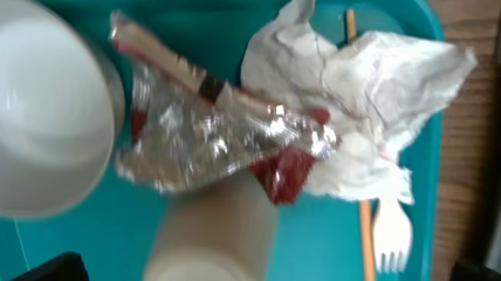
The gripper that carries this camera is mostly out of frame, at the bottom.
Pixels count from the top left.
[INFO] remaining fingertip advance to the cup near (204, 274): 60 millimeters
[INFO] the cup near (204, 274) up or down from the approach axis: down
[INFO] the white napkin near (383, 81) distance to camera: 204 millimeters
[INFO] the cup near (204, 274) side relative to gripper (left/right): left
